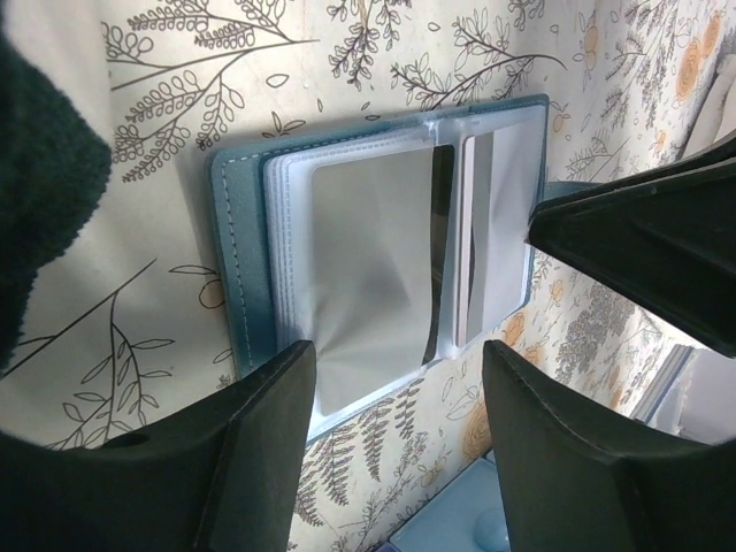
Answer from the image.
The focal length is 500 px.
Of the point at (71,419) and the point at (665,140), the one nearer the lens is the point at (71,419).
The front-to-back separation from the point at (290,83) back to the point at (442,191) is 35 mm.
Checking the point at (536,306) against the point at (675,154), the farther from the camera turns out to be the point at (675,154).
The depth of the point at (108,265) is 114 mm.
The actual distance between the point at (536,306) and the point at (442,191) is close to 133 mm.
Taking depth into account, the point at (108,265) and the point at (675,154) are 388 mm apart.
